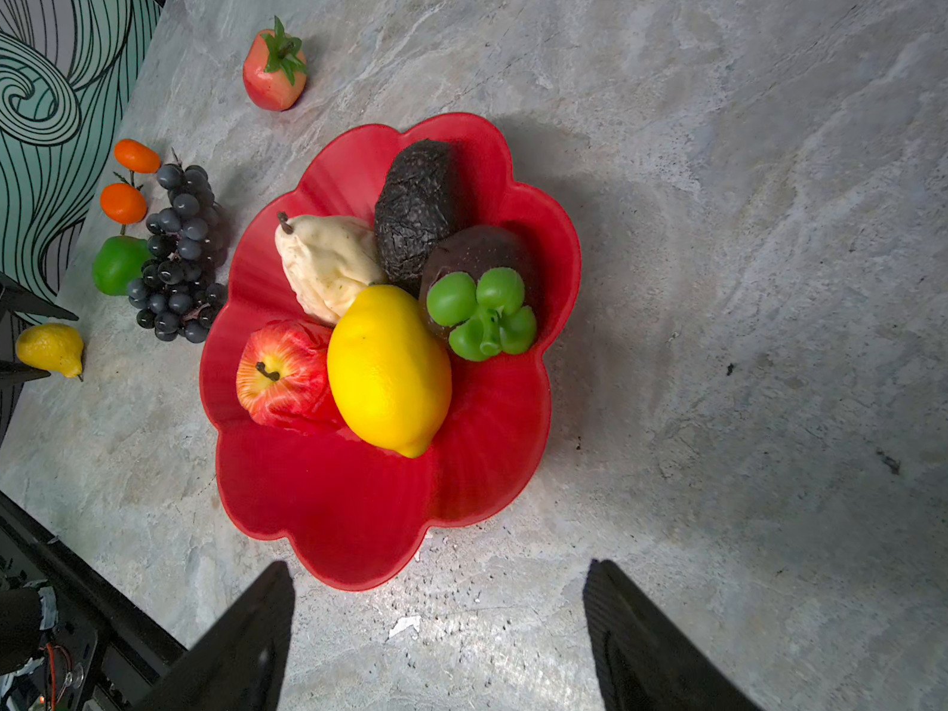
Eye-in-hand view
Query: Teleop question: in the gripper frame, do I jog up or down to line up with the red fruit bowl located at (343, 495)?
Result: down
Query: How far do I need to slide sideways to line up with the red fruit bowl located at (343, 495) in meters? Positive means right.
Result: -0.054
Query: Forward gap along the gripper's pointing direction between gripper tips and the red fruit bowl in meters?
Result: 0.118
